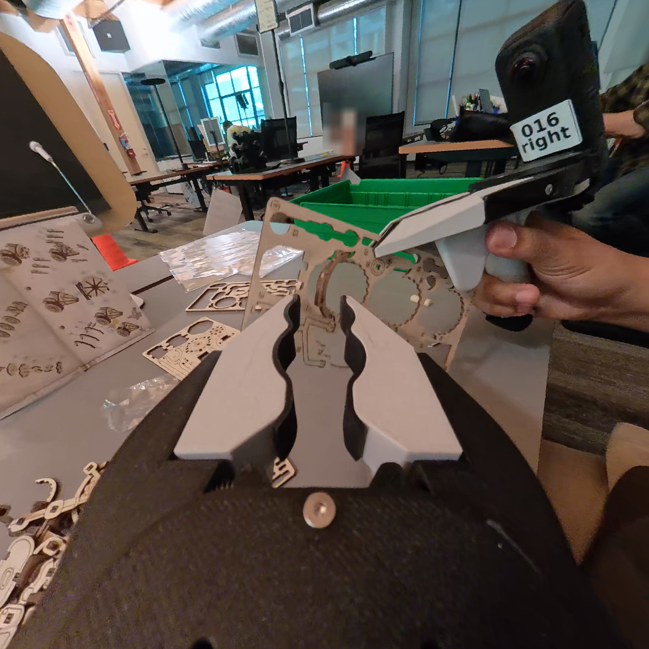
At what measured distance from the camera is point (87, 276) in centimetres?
32.9

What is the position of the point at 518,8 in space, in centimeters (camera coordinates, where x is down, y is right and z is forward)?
(-510.2, 312.9, 440.3)

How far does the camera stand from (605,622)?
0.136ft

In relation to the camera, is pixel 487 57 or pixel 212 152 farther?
pixel 487 57

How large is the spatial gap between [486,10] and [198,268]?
23.625ft

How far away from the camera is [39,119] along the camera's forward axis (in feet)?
1.070

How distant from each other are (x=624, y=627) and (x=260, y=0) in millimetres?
3281

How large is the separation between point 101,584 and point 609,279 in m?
0.273

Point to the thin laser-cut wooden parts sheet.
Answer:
[377,319]

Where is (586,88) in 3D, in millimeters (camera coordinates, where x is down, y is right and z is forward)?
(-146, 162, 169)

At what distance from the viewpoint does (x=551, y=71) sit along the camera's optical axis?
0.556ft

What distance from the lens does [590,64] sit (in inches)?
6.52

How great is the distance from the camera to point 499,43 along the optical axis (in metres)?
4.584

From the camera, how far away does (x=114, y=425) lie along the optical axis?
246mm

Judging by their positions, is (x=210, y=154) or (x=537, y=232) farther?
(x=210, y=154)

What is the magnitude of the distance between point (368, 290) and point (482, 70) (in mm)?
7209

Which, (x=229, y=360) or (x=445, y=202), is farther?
(x=445, y=202)

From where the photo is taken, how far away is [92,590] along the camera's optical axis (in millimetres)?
42
